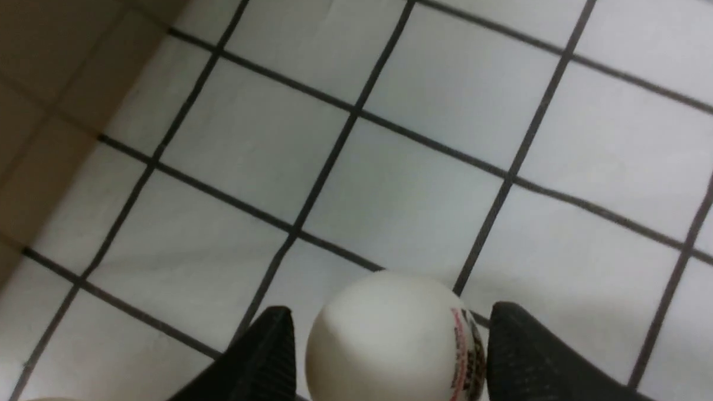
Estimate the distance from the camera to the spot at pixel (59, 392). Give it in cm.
14.8 cm
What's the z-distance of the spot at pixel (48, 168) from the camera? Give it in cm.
14.6 cm
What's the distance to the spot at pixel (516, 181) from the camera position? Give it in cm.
14.6 cm
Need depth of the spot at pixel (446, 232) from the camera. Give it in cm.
14.5 cm
